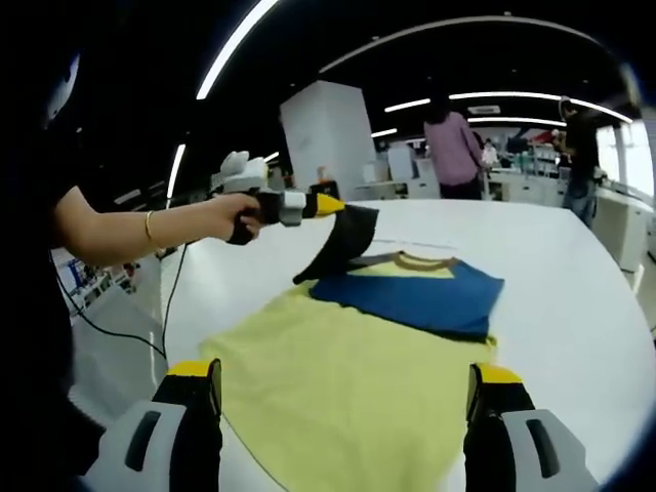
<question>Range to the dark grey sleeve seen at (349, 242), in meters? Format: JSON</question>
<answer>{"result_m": 0.381}</answer>
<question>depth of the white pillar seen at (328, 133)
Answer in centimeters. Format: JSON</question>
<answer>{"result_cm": 268.7}</answer>
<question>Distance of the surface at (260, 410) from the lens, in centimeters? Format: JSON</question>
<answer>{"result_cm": 18.2}</answer>
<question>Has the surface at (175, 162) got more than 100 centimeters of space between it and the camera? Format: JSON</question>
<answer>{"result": true}</answer>
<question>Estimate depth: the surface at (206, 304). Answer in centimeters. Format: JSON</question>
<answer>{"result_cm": 44.4}</answer>
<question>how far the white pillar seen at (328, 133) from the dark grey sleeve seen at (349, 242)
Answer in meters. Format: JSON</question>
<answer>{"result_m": 2.931}</answer>
